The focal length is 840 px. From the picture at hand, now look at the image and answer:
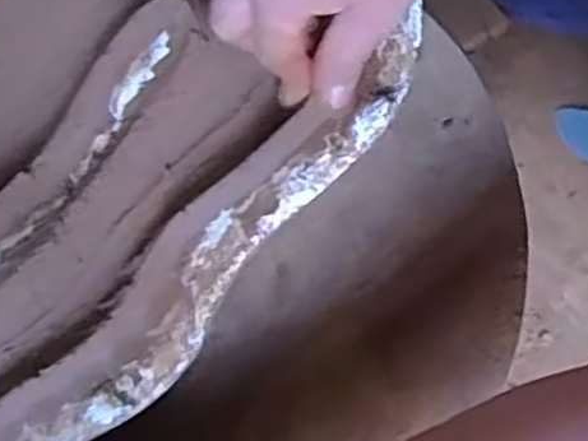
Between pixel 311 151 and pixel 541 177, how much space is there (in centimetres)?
38.0

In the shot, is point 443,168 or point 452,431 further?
point 443,168

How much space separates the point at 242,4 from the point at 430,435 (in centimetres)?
20.1

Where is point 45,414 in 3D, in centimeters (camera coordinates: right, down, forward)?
(-10.8, 8.5, 39.7)

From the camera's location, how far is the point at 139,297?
40.5cm

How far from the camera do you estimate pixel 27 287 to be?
0.408 meters

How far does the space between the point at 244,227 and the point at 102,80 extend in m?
0.108

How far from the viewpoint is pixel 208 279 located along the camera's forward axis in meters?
0.408

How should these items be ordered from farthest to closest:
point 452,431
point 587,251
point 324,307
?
1. point 587,251
2. point 324,307
3. point 452,431

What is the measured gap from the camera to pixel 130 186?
0.428 m

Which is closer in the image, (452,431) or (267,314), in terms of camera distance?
(452,431)

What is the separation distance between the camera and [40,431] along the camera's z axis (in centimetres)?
39.5

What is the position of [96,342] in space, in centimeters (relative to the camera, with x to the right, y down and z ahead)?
(-8.8, 5.4, 40.0)

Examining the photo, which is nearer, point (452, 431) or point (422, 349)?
point (452, 431)

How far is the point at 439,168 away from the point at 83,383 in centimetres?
20.3

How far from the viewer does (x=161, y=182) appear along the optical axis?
431mm

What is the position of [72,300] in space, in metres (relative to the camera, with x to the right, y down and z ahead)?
(-0.104, 0.037, 0.420)

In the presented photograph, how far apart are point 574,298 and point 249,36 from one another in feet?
1.383

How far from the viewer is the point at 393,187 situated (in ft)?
1.456

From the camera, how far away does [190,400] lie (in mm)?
430

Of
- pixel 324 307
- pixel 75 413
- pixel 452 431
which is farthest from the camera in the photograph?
pixel 324 307

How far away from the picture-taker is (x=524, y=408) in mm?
300

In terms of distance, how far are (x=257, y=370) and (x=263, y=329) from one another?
20 millimetres
